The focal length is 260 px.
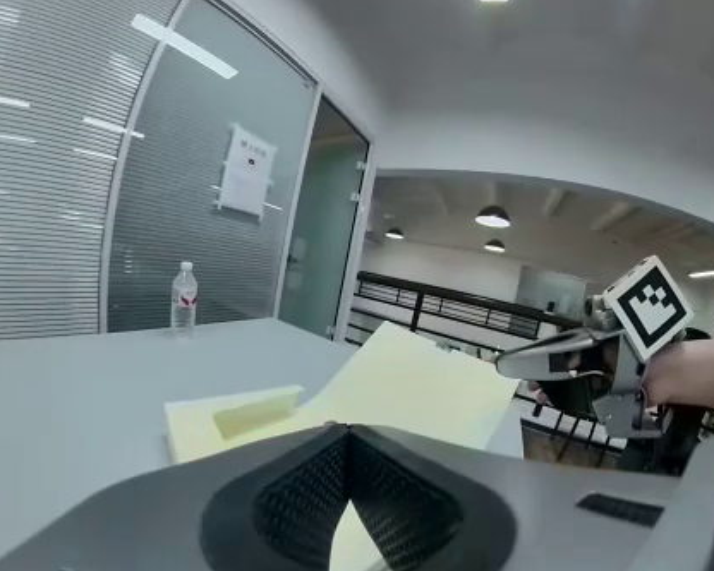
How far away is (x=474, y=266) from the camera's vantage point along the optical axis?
4.940m

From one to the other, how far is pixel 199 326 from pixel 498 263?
5189mm

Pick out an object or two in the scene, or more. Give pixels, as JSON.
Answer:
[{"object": "folder", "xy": [429, 383]}]

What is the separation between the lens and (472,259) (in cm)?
495.9

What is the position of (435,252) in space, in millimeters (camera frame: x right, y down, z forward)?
(1610, -682, 5233)

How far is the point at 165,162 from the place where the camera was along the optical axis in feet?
3.213

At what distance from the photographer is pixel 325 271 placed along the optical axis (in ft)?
7.822

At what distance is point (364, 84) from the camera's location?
7.126ft

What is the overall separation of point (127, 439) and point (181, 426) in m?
0.111

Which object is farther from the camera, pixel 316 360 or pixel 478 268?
pixel 478 268

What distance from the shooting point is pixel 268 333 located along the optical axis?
0.902m

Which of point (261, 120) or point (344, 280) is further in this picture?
point (344, 280)

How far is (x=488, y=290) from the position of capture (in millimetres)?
4822

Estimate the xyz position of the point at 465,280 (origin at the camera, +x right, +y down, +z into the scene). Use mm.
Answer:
(2187, -117, 5000)

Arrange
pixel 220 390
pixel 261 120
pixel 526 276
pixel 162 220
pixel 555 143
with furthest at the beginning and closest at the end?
1. pixel 526 276
2. pixel 555 143
3. pixel 261 120
4. pixel 162 220
5. pixel 220 390

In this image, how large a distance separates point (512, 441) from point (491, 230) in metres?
4.798

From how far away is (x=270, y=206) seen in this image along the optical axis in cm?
159.3

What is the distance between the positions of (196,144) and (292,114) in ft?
2.468
